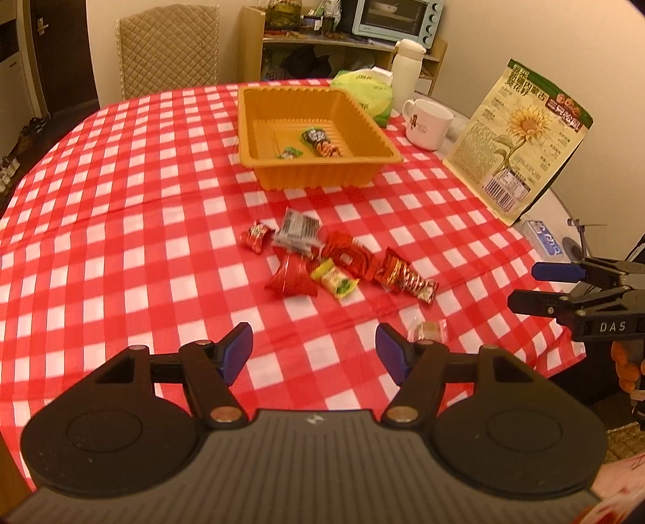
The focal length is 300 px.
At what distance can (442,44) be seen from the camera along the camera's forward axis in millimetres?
1115

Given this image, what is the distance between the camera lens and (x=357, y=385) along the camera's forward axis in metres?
0.26

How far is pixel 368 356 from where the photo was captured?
0.906 ft

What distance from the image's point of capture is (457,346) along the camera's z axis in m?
0.29

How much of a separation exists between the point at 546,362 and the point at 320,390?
355mm

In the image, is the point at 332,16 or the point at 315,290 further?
the point at 332,16

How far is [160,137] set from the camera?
468mm

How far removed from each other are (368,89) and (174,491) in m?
0.64

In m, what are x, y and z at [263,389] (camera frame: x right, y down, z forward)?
(-0.045, 0.118, 0.243)

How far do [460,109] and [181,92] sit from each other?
122.3cm

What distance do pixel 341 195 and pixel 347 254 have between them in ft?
0.40

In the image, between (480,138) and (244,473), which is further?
(480,138)

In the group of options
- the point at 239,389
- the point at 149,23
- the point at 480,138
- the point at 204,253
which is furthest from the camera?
the point at 149,23

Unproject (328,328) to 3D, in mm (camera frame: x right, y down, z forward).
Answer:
(13, 72, 287)

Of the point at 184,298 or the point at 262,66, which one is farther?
the point at 262,66

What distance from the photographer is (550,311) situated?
16.5cm

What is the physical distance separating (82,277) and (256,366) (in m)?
0.23

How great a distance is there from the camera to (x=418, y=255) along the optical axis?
370 millimetres

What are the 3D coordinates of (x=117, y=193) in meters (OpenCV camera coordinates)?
(-0.290, -0.090, 0.366)

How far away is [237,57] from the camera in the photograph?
1.22 metres

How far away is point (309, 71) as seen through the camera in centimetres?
126.3

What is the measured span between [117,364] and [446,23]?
1.66 metres

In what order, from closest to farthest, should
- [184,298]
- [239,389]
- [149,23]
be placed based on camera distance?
[239,389] < [184,298] < [149,23]
